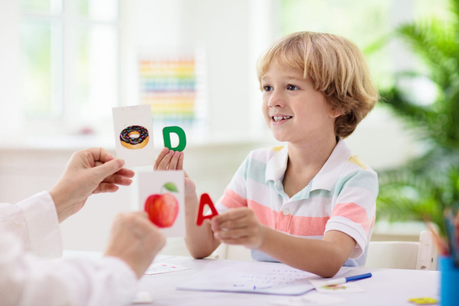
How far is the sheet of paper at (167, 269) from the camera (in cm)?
170.9
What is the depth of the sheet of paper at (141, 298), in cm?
153.0
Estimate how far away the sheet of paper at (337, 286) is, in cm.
157.4
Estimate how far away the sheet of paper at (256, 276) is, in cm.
161.7
